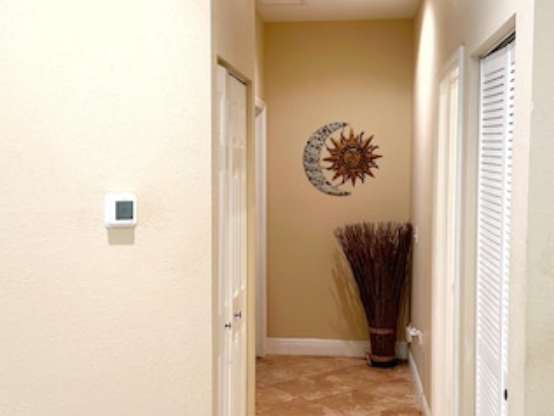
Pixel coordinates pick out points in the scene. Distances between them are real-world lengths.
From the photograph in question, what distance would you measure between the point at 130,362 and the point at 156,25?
3.60 feet

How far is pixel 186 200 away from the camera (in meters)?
2.82

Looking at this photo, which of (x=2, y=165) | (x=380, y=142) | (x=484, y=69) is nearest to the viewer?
(x=2, y=165)

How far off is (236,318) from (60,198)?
1.29 m

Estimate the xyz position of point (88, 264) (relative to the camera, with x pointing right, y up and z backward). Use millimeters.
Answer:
(-593, -178, -2641)

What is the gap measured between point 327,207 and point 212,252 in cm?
363

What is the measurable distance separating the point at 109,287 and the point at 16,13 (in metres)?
0.88

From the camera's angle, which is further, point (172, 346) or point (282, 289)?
point (282, 289)

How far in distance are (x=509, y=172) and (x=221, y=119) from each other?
1.12 m

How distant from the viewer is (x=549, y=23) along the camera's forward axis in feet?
6.57

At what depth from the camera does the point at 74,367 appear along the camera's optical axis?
263 centimetres

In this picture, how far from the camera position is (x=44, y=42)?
253cm

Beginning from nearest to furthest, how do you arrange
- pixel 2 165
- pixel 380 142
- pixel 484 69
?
pixel 2 165
pixel 484 69
pixel 380 142

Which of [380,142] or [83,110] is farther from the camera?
[380,142]

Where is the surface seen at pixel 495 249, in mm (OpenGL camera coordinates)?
(725, -137, -2829)

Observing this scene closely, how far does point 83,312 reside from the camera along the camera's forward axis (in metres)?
2.64

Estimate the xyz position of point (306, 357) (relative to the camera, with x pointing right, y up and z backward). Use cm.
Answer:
(23, -114, -646)

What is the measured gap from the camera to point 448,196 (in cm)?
427

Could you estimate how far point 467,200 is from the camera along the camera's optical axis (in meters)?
3.26

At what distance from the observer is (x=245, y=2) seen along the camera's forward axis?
12.1 feet

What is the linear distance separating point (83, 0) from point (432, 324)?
263 cm

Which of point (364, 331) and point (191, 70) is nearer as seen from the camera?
point (191, 70)

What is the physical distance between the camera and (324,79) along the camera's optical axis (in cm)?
642
